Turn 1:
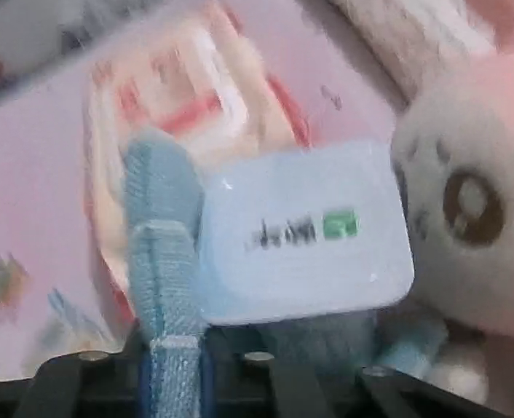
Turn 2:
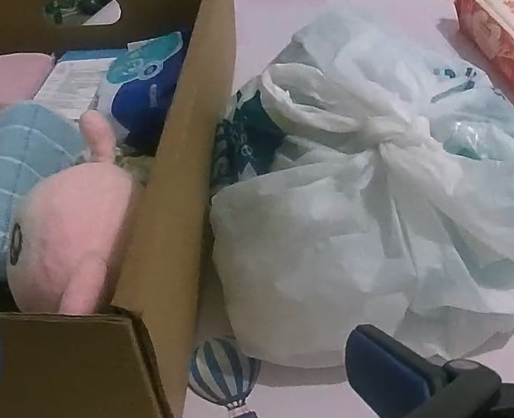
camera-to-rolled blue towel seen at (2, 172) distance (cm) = 28.3
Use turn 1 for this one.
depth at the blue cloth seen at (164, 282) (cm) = 11.4
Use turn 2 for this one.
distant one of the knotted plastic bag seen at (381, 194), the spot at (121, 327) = knotted plastic bag seen at (381, 194)
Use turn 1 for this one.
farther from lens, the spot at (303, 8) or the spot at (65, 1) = spot at (65, 1)
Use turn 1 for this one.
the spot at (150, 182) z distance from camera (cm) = 12.6
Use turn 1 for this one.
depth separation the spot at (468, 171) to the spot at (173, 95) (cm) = 15.1
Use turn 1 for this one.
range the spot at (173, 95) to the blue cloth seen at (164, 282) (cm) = 19.1
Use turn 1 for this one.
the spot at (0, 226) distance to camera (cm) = 36.5
